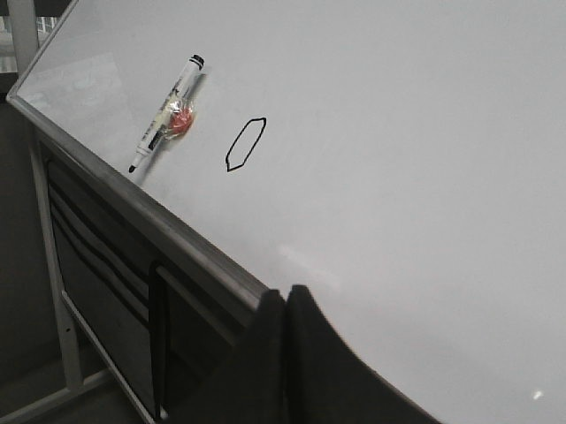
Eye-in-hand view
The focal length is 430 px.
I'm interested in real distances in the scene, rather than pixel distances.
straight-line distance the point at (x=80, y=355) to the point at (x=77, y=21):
32.8 inches
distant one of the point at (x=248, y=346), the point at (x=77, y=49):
the point at (x=77, y=49)
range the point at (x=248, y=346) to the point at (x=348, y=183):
9.6 inches
